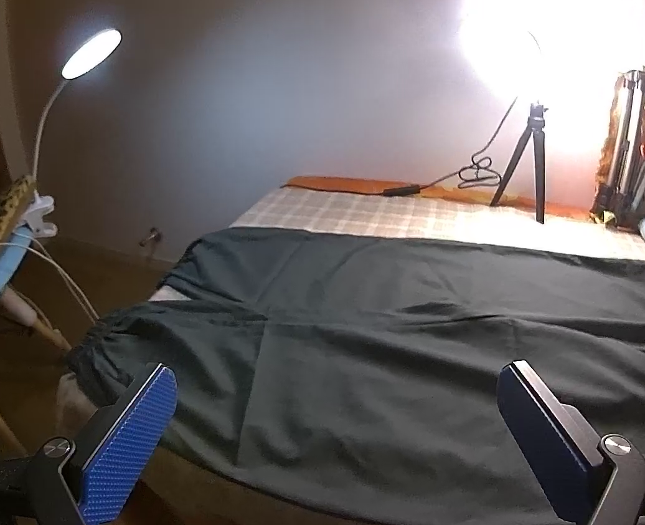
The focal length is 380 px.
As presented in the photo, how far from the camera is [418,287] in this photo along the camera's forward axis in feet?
1.36

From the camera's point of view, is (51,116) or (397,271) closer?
(397,271)

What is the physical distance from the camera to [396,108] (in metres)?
0.64

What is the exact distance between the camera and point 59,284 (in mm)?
1058

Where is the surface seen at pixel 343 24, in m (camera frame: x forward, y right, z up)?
(0.587, 0.034, 0.423)

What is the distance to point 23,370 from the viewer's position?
740 millimetres

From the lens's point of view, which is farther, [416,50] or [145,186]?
[145,186]

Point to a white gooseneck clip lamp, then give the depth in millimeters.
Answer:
[89, 55], 386 millimeters

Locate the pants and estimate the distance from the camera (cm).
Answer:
(406, 338), 33.6 cm

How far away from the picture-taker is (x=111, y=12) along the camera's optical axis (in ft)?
2.33

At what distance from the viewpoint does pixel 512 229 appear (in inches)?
20.84

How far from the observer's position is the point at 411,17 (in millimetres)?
538

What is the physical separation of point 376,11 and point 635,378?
0.65 meters

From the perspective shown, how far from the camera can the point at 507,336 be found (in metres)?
0.33

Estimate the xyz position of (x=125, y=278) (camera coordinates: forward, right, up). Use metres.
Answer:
(1.070, -0.609, -0.051)

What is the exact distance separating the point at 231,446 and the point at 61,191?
129.5 cm

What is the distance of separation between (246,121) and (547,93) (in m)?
0.59

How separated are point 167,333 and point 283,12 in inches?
23.57

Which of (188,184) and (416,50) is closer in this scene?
(416,50)
